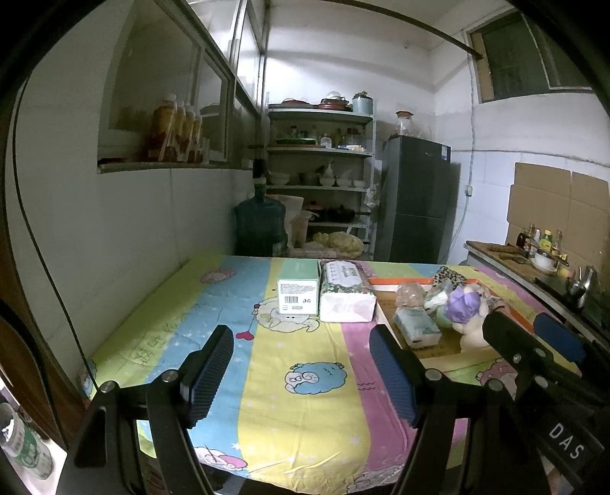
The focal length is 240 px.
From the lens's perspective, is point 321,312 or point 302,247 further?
point 302,247

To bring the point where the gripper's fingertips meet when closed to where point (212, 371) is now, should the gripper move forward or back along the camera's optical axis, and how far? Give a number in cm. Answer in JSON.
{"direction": "back", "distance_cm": 4.6}

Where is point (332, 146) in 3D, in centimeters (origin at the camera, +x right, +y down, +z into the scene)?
(30.0, -121.6, 214.0)

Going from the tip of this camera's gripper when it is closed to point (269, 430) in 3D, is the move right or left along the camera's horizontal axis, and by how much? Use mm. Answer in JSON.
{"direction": "left", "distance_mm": 33}

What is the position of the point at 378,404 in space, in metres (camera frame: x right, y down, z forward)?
(0.083, 0.153, 0.216)

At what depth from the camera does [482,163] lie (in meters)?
1.467

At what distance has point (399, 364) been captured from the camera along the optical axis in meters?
0.081

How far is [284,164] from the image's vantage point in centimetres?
215.8

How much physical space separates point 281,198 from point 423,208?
135.3 centimetres

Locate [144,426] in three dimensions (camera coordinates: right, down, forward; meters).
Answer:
(-0.170, 0.173, 0.162)

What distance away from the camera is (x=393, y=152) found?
1.884 m

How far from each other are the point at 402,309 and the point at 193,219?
0.625 m

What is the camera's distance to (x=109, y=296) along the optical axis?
29.2 centimetres

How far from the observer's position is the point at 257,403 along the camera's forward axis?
0.716 ft

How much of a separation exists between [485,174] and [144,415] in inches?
91.92

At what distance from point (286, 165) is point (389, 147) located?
1.035m

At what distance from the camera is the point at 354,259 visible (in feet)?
4.848

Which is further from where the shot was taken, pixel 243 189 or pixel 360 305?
pixel 243 189

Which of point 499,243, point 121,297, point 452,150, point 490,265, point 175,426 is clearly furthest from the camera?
point 452,150

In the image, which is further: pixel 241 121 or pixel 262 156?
pixel 262 156

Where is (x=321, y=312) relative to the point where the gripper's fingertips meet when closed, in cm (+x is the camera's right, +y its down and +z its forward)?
(2.9, 3.7, 22.8)

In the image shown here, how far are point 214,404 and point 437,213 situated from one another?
2.343 m

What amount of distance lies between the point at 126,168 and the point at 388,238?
6.970 feet

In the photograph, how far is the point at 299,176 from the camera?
2144 millimetres

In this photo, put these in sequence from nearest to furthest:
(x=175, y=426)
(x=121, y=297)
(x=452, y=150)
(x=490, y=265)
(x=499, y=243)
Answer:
(x=175, y=426), (x=121, y=297), (x=490, y=265), (x=499, y=243), (x=452, y=150)

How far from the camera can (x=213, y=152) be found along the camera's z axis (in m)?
1.029

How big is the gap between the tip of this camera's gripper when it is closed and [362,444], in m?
0.156
